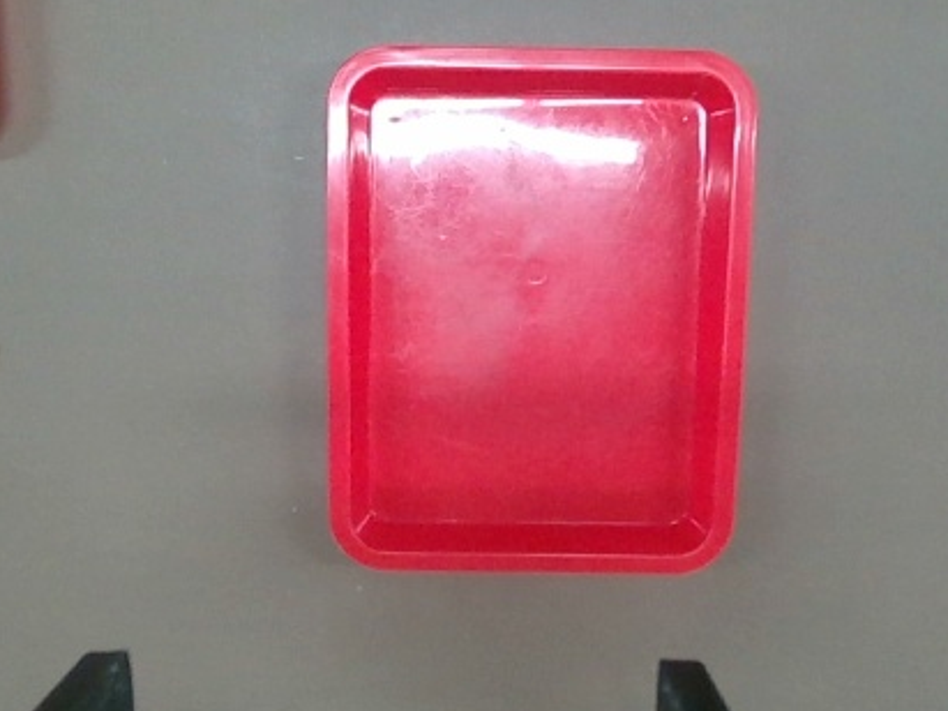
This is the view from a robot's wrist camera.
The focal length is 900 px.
Prompt: Is the plain red plastic tray small enough across to fit a 600 mm opening? (yes/no)
Response: yes

Prompt: Could you estimate how far the plain red plastic tray is from the camera in millimeters?
Response: 579 mm

